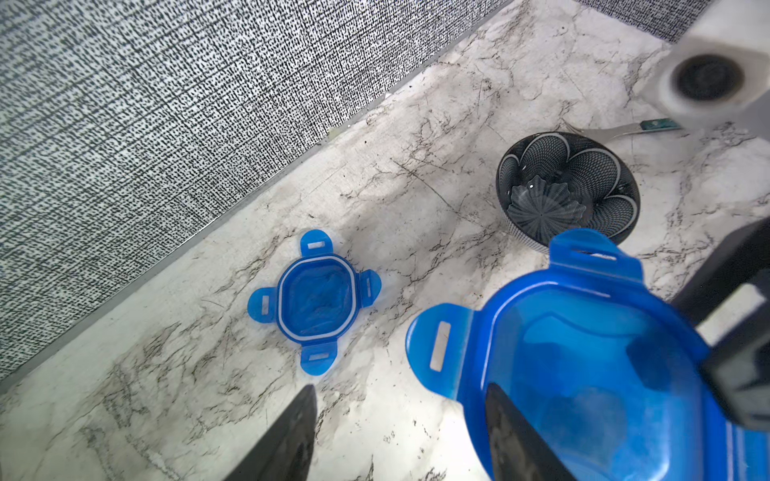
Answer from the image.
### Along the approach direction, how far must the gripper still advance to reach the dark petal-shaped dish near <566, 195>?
18.6 cm

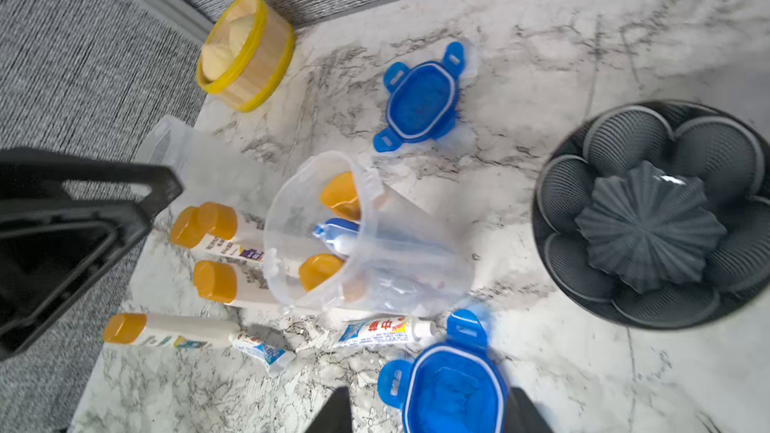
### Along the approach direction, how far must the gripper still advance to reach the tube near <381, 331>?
15.9 cm

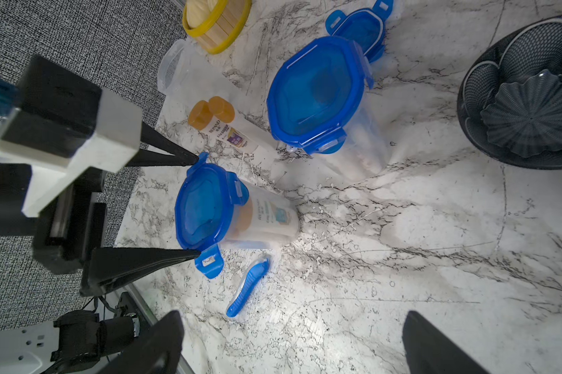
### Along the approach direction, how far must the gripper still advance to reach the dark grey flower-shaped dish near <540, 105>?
15.7 cm

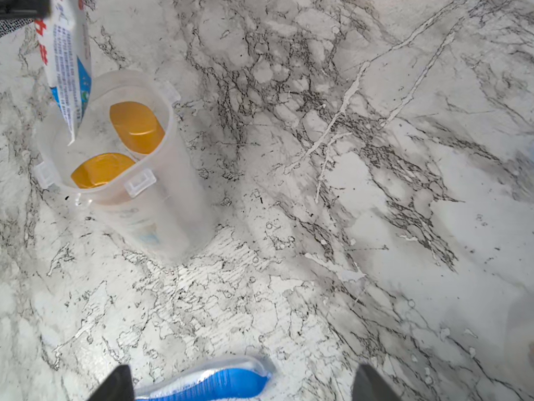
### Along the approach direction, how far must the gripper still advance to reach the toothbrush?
10.0 cm

